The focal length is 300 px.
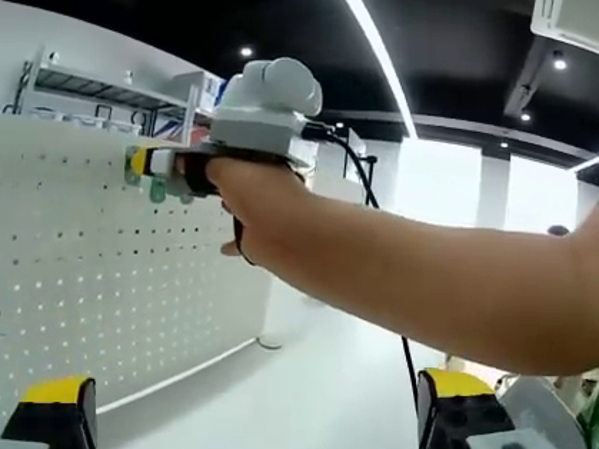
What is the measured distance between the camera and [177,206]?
37.9 cm

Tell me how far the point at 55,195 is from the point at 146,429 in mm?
314

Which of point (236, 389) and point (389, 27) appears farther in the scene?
point (389, 27)

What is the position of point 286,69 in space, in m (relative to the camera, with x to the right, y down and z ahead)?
(-0.006, -0.109, 0.193)

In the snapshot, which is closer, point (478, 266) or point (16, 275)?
point (478, 266)

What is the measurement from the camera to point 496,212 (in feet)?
15.695

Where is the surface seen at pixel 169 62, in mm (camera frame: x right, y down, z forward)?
(-1393, -1872, 2838)

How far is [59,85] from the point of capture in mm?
1621

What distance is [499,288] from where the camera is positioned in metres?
0.130

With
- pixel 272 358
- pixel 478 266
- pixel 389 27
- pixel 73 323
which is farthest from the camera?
pixel 389 27

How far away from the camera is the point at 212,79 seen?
2.816m

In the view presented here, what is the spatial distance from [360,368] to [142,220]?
51.4 cm

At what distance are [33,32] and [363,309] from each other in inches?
118.74

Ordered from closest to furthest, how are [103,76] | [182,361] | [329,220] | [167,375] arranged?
[329,220], [167,375], [182,361], [103,76]

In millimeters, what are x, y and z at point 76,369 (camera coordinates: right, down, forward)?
(-260, 175, 257)

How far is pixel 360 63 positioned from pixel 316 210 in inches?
154.82

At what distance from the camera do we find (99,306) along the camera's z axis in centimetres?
28.6

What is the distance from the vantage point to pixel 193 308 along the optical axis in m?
0.438

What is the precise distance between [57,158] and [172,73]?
337.7 centimetres

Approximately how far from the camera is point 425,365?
2.002ft

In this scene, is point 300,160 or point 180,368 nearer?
point 300,160

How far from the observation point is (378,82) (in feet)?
12.828

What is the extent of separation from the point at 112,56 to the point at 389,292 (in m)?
3.191
